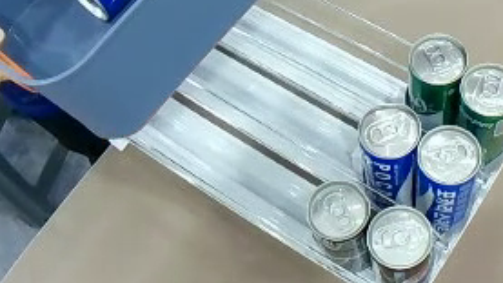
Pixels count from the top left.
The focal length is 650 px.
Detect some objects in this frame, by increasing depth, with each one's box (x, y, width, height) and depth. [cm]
1. blue soda can: [416, 125, 65, 111]; 51.4 cm
2. blue soda can: [358, 105, 63, 104]; 52.7 cm

